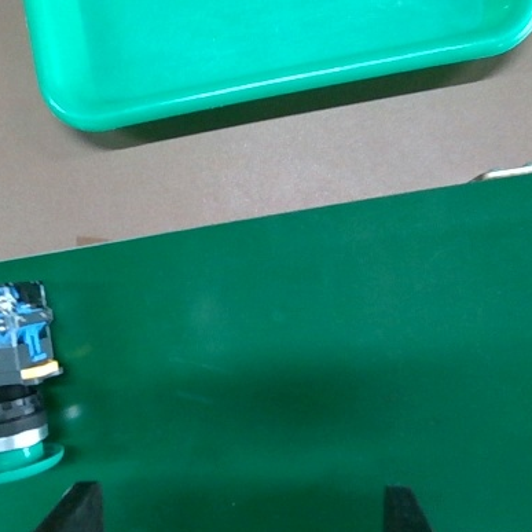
From the end effector fingertips to the green plastic tray at (131, 50) it is 25 cm.
